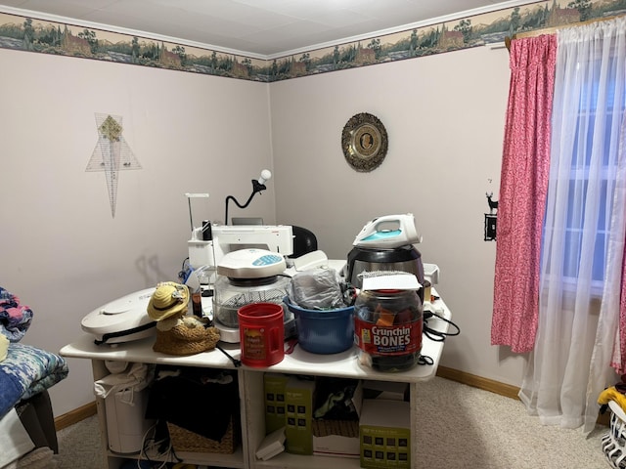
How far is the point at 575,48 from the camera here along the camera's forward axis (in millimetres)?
2348

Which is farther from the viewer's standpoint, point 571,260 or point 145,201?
point 145,201

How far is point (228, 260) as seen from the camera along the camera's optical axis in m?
1.84

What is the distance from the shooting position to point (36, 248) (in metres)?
2.59

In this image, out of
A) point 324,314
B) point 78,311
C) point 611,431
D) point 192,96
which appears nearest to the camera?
point 324,314

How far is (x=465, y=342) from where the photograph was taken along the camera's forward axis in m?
3.12

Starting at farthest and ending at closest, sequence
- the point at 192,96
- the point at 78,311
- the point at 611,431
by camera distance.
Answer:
the point at 192,96 → the point at 78,311 → the point at 611,431

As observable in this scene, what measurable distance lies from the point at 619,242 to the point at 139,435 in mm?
2348

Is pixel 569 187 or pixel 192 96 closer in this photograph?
pixel 569 187

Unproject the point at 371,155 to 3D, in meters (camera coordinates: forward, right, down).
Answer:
(3.30, 0.40, -0.55)

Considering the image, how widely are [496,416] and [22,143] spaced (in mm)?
3014

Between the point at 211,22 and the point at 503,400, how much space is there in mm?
2871

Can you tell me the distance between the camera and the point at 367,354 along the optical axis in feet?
5.01

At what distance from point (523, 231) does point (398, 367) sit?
1433mm

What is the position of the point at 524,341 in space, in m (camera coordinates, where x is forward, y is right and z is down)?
(2.71, 1.21, 0.61)

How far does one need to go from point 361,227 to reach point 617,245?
1621 mm

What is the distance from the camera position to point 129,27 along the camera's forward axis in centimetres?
286

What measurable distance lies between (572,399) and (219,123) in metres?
2.83

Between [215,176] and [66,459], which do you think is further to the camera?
[215,176]

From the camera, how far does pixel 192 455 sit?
190cm

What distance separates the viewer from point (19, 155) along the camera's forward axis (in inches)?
98.3

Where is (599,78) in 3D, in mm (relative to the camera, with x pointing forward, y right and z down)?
(2316, 1395, -761)

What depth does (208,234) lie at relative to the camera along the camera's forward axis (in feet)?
7.59
